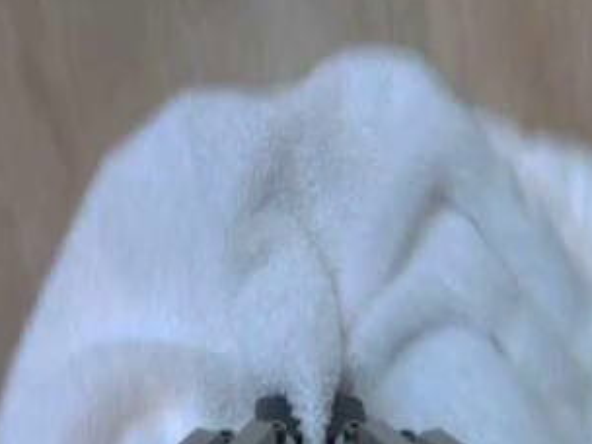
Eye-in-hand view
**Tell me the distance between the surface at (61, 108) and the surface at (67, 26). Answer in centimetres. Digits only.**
4.2

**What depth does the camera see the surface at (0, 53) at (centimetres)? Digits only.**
39.0

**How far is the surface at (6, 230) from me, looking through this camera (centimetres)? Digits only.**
42.9

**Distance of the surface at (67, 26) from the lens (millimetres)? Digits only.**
389

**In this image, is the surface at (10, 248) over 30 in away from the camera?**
no

